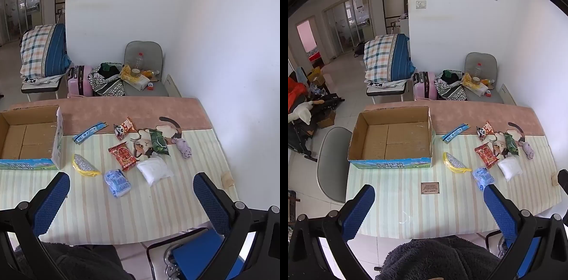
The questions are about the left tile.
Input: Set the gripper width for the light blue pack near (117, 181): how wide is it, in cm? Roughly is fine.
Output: 7
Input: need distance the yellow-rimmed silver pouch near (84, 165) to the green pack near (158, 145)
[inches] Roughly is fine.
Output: 12
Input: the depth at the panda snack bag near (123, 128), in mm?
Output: 640
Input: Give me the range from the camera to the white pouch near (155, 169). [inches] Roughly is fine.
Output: 21
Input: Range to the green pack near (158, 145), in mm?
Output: 615
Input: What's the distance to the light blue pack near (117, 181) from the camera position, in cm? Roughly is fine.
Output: 50
